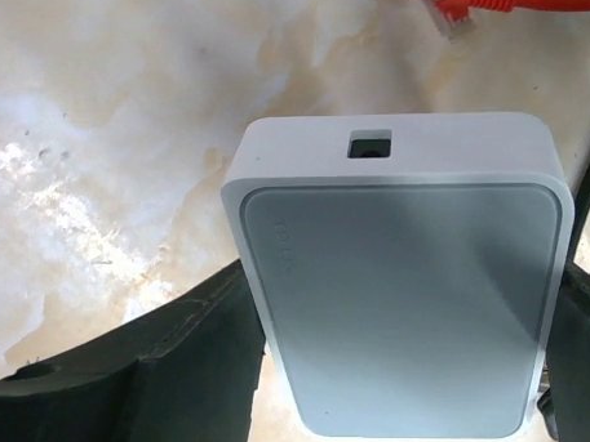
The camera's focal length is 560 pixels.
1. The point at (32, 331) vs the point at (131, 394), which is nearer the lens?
The point at (131, 394).
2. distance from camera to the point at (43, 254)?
About 19.4cm.
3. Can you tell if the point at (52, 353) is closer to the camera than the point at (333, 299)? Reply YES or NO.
NO.
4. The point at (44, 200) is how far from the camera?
About 18.6cm.
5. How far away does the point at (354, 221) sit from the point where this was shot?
About 10.8cm.
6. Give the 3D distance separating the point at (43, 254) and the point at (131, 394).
About 12.9cm.
